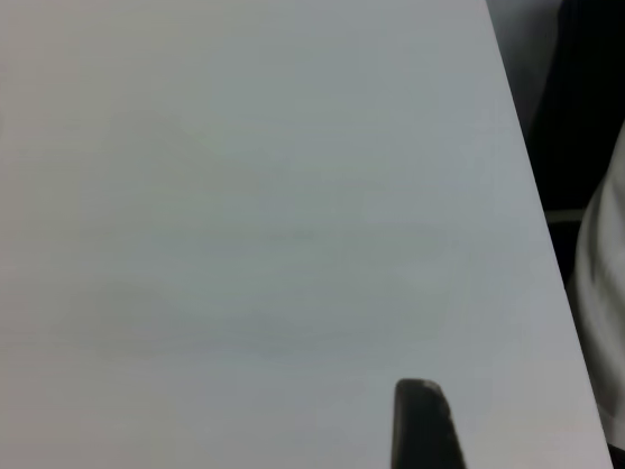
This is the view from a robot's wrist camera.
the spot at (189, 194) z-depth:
21.5 inches
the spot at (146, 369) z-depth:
18.4 inches
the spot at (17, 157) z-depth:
21.5 inches
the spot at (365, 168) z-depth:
22.8 inches
